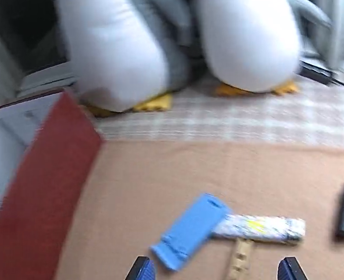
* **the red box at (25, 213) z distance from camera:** 24 cm.
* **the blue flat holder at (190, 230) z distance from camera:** 24 cm.
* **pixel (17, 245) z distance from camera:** 23 cm.
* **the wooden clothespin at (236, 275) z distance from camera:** 20 cm.
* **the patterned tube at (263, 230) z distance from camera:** 22 cm.
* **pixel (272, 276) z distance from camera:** 20 cm.
